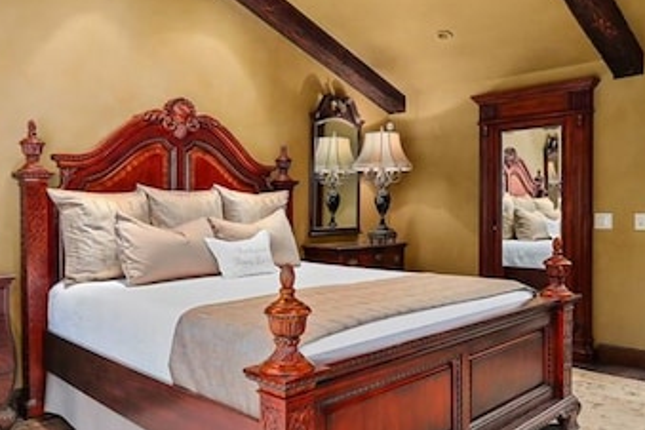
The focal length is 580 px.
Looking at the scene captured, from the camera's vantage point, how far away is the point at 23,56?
370cm

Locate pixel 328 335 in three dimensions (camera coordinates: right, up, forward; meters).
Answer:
(0.02, -0.44, 2.08)

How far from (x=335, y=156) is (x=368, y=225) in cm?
89

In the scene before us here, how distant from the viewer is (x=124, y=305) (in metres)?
2.79

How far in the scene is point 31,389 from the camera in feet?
11.4

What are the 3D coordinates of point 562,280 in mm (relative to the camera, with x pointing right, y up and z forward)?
(1359, -378, 3353)

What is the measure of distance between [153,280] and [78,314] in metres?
0.44

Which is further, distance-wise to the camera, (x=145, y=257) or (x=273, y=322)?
(x=145, y=257)

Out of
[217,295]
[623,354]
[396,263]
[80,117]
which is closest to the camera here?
[217,295]

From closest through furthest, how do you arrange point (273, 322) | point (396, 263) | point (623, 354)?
point (273, 322) → point (623, 354) → point (396, 263)

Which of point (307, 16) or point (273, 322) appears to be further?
point (307, 16)

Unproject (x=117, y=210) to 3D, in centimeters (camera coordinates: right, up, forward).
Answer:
(-128, 3, 361)

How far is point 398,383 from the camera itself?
221 centimetres

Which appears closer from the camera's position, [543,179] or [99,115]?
[99,115]

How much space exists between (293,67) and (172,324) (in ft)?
11.5

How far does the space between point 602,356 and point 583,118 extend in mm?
1966

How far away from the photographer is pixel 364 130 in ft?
20.0

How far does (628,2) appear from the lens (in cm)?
427

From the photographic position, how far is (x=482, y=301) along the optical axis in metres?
2.92

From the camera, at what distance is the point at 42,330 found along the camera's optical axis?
3.57 meters

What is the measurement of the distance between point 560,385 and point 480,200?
256 centimetres

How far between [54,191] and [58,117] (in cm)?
57

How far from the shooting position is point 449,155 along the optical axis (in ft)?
19.2
